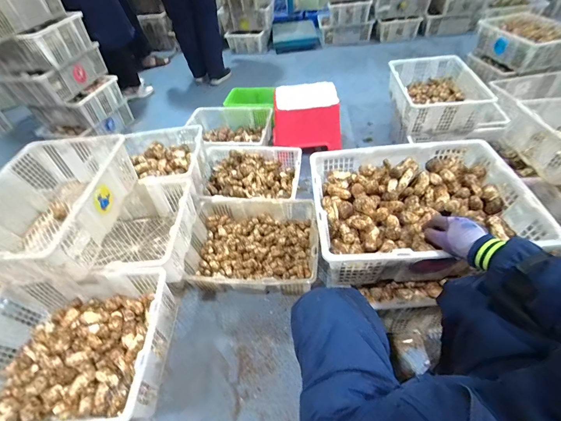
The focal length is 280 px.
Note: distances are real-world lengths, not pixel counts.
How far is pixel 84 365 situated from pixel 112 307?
150 millimetres

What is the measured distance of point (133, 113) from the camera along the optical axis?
5.985 ft

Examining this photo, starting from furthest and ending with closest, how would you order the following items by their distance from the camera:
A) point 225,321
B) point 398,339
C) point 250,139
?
point 250,139 → point 225,321 → point 398,339

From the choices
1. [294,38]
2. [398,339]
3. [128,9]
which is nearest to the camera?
[398,339]

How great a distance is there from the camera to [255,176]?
124.8 cm

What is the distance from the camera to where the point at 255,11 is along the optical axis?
7.181 feet

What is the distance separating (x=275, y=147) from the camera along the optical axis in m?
1.32

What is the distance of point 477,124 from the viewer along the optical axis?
1233 millimetres

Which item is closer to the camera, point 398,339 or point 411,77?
point 398,339

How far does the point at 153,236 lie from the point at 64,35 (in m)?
1.15

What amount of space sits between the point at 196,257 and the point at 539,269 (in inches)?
37.07

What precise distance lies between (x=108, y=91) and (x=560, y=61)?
2.62m

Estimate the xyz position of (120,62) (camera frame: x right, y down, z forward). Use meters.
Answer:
(-1.025, -0.943, 1.788)

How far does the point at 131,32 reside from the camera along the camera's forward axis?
1.92 meters

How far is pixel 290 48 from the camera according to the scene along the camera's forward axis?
2.40 metres

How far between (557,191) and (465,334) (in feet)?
2.90

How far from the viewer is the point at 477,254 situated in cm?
48.9

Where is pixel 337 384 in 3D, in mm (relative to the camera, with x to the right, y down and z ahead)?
(90, 275, 441)

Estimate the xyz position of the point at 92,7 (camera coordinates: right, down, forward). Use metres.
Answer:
(-1.127, -1.218, 1.675)

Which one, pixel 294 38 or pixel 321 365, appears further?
pixel 294 38

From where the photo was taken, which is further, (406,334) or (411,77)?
(411,77)

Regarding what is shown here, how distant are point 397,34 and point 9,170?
2725 mm

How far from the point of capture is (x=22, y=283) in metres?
0.76
